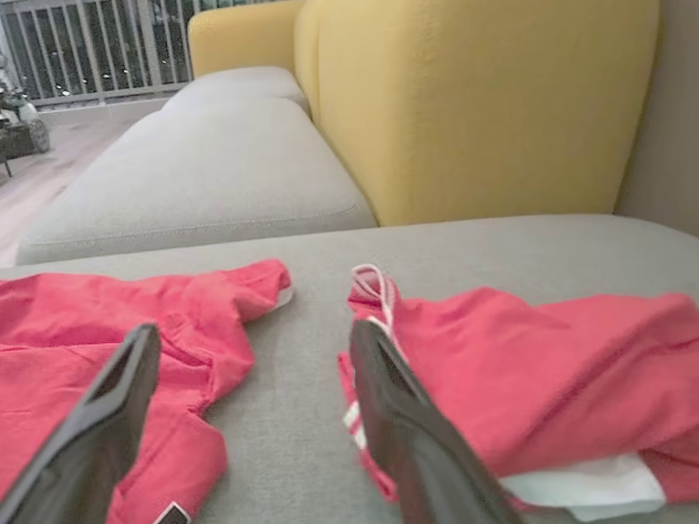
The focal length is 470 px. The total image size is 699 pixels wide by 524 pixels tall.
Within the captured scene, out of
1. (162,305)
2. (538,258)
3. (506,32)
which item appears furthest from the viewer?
(506,32)

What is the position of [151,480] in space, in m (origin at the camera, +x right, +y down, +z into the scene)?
(-0.092, 0.104, 0.204)

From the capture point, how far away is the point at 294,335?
33.2 cm

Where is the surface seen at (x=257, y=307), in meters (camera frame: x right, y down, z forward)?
(-0.065, 0.032, 0.329)

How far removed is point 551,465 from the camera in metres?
0.228

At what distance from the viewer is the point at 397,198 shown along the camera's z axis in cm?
71.9

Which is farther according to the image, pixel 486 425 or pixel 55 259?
pixel 55 259

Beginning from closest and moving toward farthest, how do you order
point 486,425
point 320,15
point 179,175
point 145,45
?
point 486,425 < point 179,175 < point 320,15 < point 145,45

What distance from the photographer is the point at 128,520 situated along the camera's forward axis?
184 millimetres

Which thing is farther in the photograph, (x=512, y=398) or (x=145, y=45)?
(x=145, y=45)

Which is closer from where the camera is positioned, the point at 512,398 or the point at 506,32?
the point at 512,398

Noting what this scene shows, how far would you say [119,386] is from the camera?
81mm

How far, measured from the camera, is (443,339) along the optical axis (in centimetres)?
28.4

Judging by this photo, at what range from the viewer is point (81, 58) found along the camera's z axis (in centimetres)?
364.5

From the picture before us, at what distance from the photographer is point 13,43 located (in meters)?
3.487

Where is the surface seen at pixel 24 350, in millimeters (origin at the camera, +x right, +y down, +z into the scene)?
(-204, 55, 263)

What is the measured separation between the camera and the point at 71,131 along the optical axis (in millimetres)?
3381

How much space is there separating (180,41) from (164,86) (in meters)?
0.376

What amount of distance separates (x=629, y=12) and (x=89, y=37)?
161.70 inches

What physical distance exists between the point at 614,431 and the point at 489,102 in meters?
0.487

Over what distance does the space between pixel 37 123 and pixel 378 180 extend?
2.986m

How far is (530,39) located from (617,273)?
12.45 inches

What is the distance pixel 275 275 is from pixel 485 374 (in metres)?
0.164
